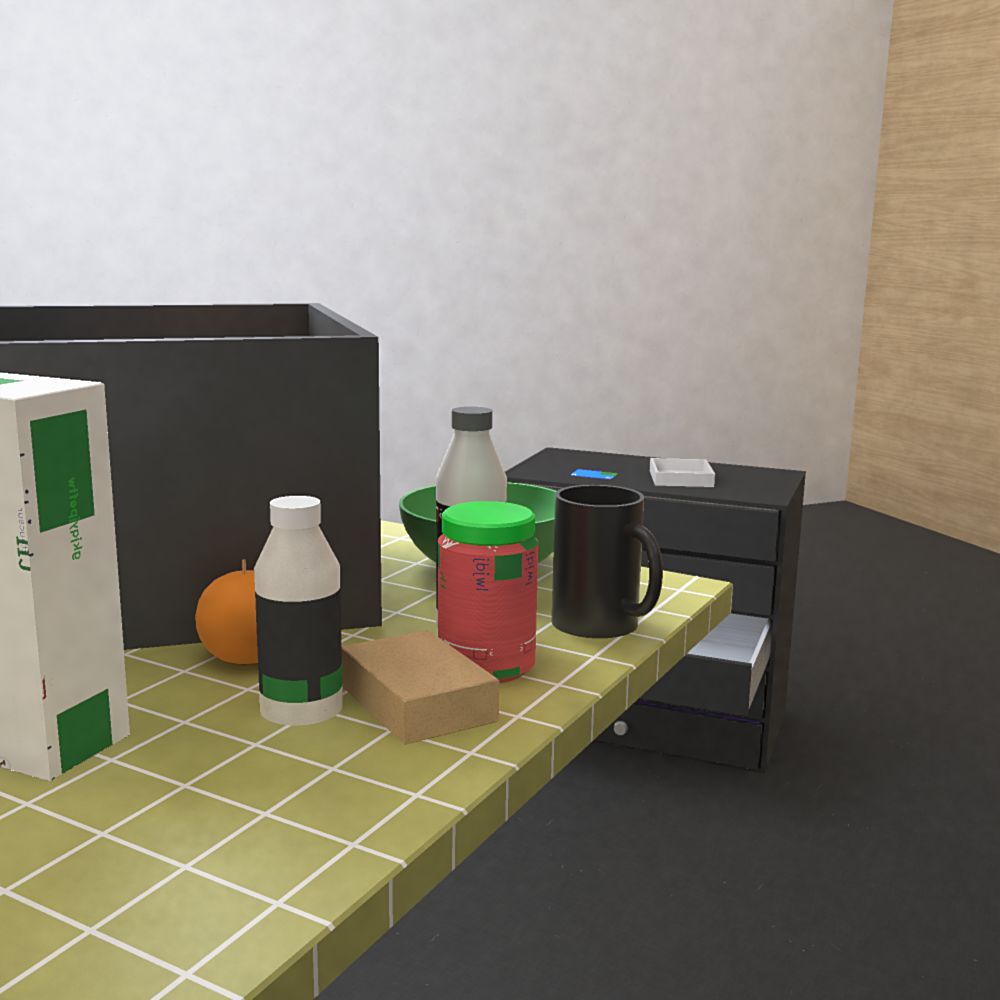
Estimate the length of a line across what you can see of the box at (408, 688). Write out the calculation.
True size ≈ 8.9 cm
Edges: (356, 698), (489, 673)
Size in pixels = √((489 − 356)² + (698 − 673)²) = 135 px
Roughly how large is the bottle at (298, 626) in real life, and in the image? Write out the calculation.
True size ≈ 14.0 cm
Edges: (294, 496), (302, 724)
Size in pixels = √((302 − 294)² + (724 − 496)²) = 228 px
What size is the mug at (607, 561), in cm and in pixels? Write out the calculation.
True size ≈ 11.9 cm
Edges: (605, 637), (610, 486)
Size in pixels = √((610 − 605)² + (637 − 486)²) = 151 px
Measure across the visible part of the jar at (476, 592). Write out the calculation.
True size ≈ 6.5 cm
Edges: (438, 592), (536, 592)
Size in pixels = 536 − 438 = 98 px
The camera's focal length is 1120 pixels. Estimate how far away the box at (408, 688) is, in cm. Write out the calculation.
Distance from the camera = focal length × true size / size in pixels = 1120 × 8.9 / 135 = 73.8 cm
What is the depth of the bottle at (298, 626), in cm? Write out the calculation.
Distance from the camera = focal length × true size / size in pixels = 1120 × 14.0 / 228 = 68.8 cm
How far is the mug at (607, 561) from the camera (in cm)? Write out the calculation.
Distance from the camera = focal length × true size / size in pixels = 1120 × 11.9 / 151 = 88.3 cm
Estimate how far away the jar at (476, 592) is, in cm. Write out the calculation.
Distance from the camera = focal length × true size / size in pixels = 1120 × 6.5 / 98 = 74.3 cm
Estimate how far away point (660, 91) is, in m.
3.62
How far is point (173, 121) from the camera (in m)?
3.05
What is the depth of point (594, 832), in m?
1.99
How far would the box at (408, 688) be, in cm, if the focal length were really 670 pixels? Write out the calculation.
Distance from the camera = focal length × true size / size in pixels = 670 × 8.9 / 135 = 44.2 cm
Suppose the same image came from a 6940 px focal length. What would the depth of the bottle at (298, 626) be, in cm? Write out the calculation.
Distance from the camera = focal length × true size / size in pixels = 6940 × 14.0 / 228 = 426.1 cm
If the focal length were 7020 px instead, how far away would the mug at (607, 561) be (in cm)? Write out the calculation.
Distance from the camera = focal length × true size / size in pixels = 7020 × 11.9 / 151 = 553.2 cm
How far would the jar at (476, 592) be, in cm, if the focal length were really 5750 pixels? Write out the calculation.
Distance from the camera = focal length × true size / size in pixels = 5750 × 6.5 / 98 = 381.4 cm
